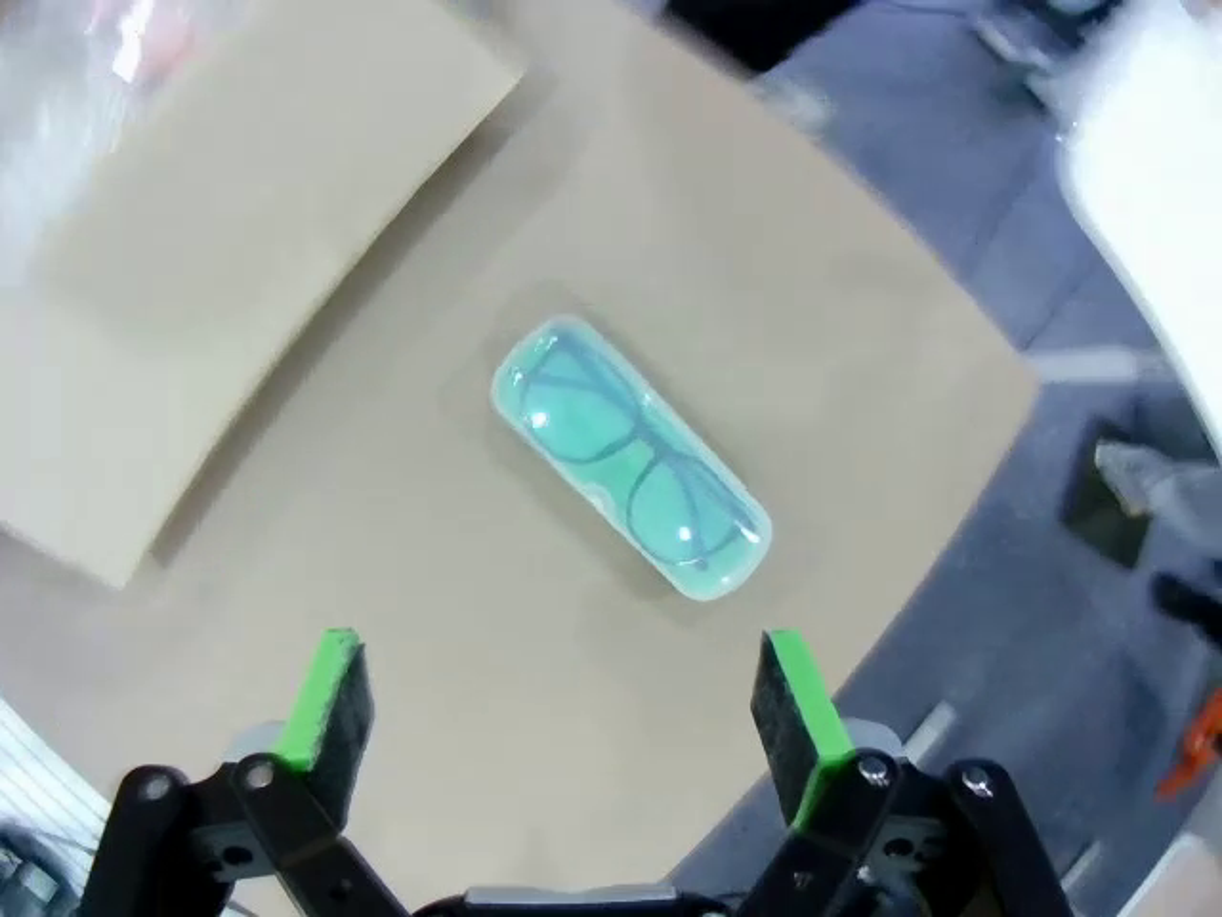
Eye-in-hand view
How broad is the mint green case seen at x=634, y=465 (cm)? Roughly 5.9 centimeters
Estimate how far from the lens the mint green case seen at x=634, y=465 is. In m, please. Roughly 0.329 meters
